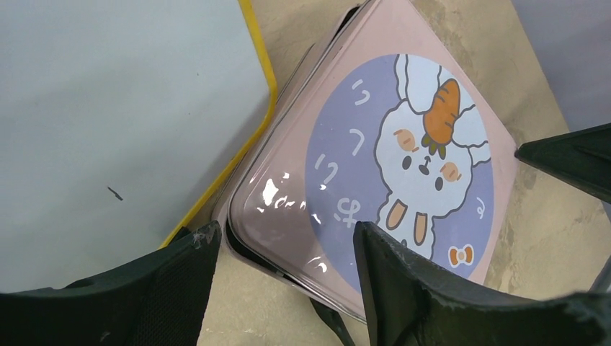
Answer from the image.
Q1. When you look at this picture and think about how far things are from the camera, which would you say is nearer, the surface at column 154, row 223 or the surface at column 375, row 119?
A1. the surface at column 154, row 223

Q2. When you look at this picture and think about how far things are from the camera, which would you say is nearer, the surface at column 336, row 15 or the surface at column 73, row 271?
A2. the surface at column 73, row 271

Q3. What distance is the surface at column 302, row 197 from the camera at in cm? A rough figure will do. Spell it out.
A3. seventeen centimetres

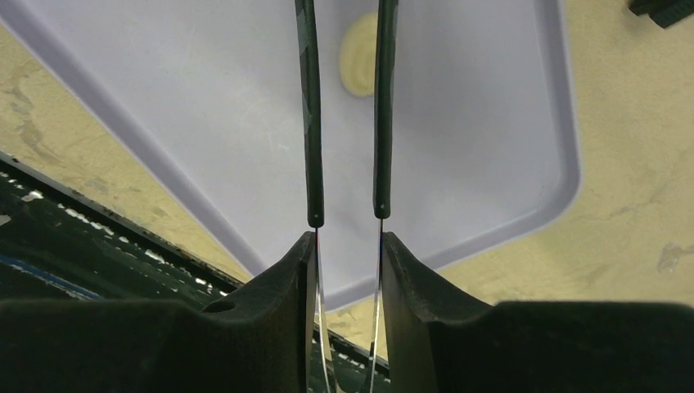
Q4. When you look at this picture and think about how far things are from the camera, which would you say is nearer, the surface at column 626, row 157 or the surface at column 171, row 37?
A4. the surface at column 171, row 37

Q5. What distance is the surface at column 221, row 190 from the camera at in cm? A rough figure will do. Spell it out.
A5. twenty-one centimetres

